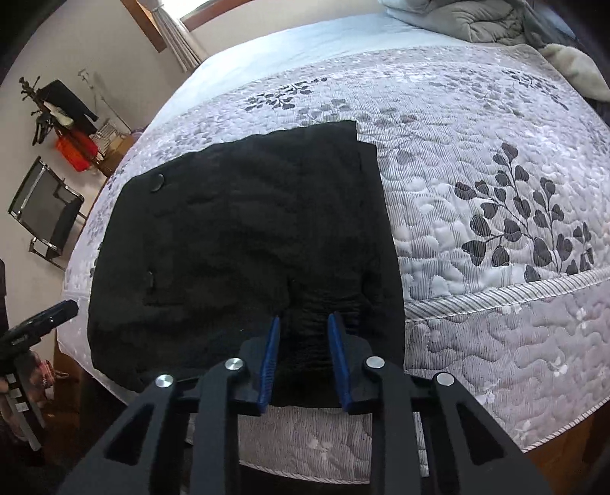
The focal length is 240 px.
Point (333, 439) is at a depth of 131 mm.
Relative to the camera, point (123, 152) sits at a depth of 1571 mm.
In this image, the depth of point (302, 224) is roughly 125 mm.
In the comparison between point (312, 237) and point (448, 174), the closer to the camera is point (312, 237).
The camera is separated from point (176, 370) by 124 mm.
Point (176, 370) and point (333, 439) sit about 119 mm from each other.
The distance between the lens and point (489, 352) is 124 mm.
